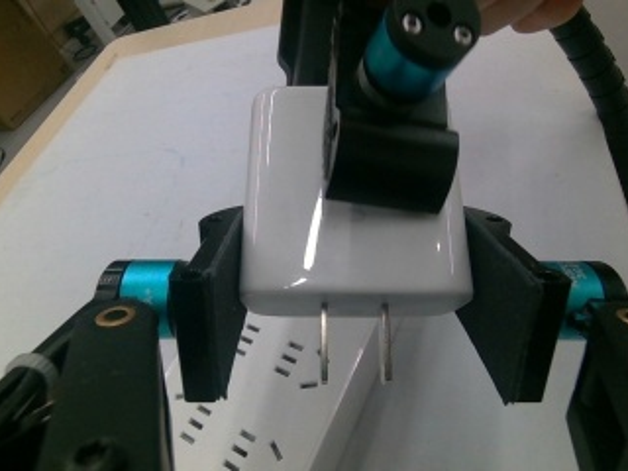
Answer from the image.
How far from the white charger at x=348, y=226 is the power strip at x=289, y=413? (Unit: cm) 11.4 centimetres
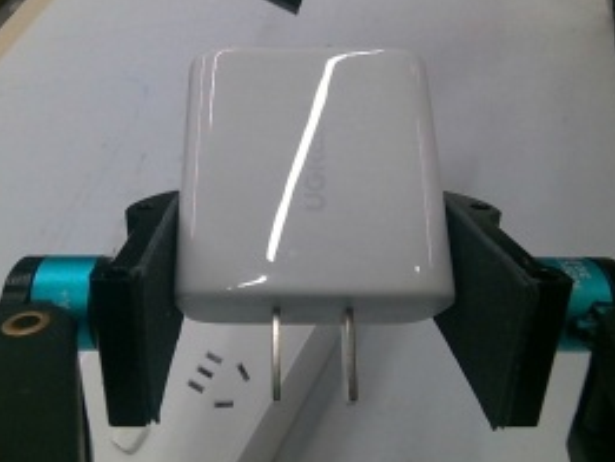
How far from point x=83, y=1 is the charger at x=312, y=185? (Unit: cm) 52.4 centimetres
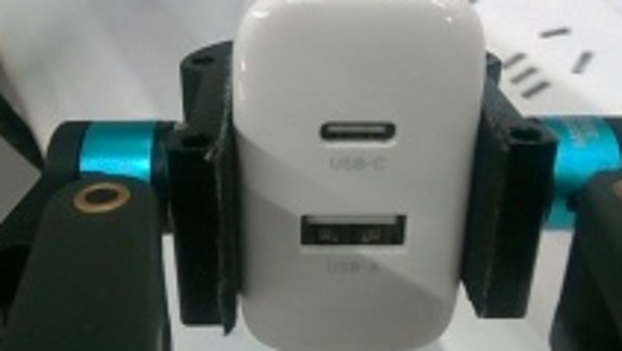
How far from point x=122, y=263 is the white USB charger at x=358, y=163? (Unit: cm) 3.6 centimetres
